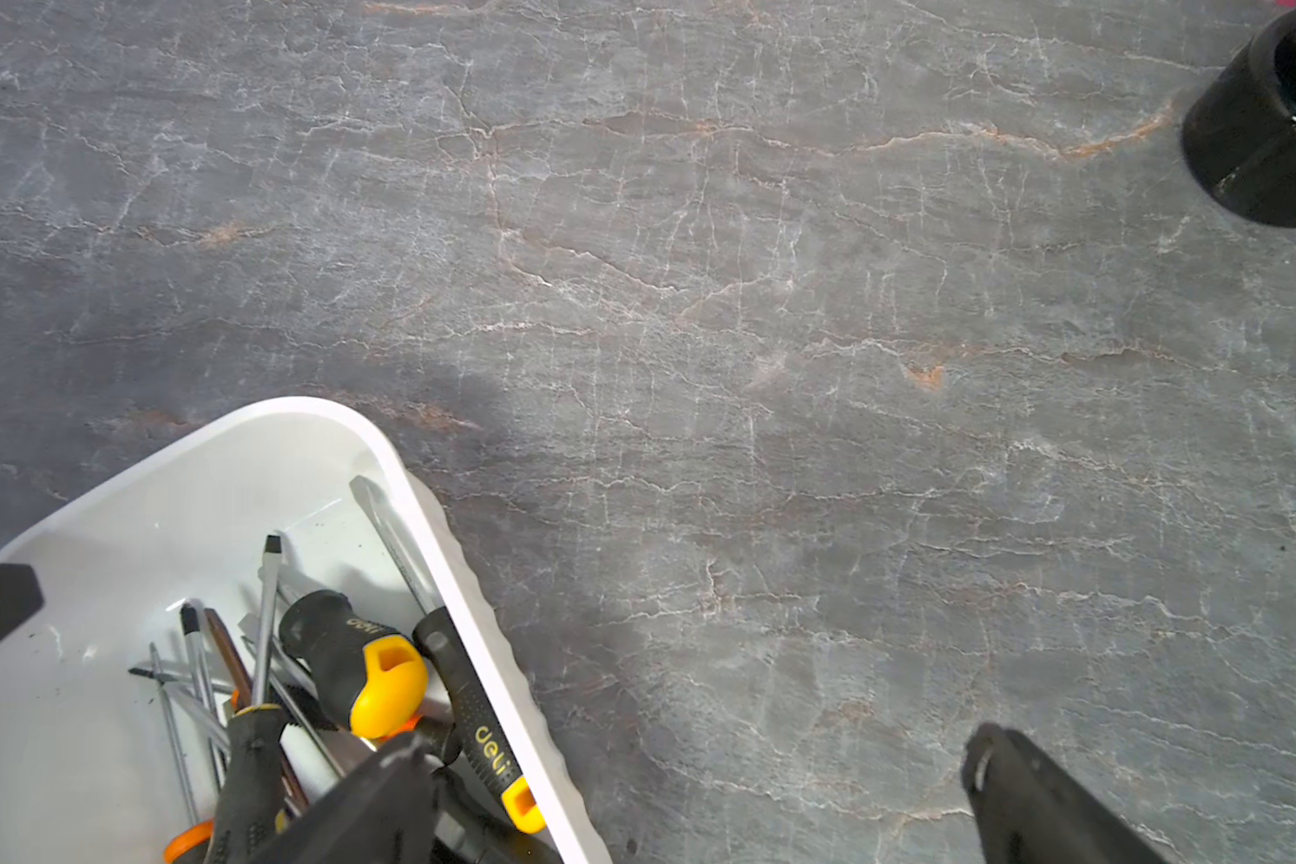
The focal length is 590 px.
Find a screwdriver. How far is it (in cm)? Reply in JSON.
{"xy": [490, 757], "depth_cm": 20.5}
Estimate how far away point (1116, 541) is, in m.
0.259
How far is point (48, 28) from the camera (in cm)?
36.7
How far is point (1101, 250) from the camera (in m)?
0.305
